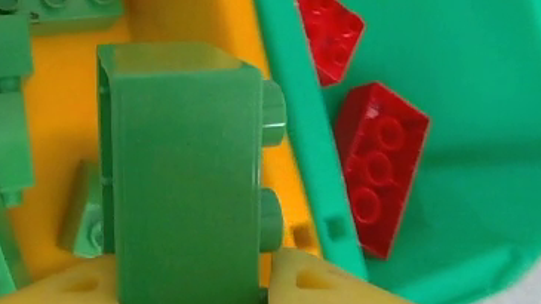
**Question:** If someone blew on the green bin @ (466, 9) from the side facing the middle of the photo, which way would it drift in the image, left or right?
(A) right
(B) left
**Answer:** A

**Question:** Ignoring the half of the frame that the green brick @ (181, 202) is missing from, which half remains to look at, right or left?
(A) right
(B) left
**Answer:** B

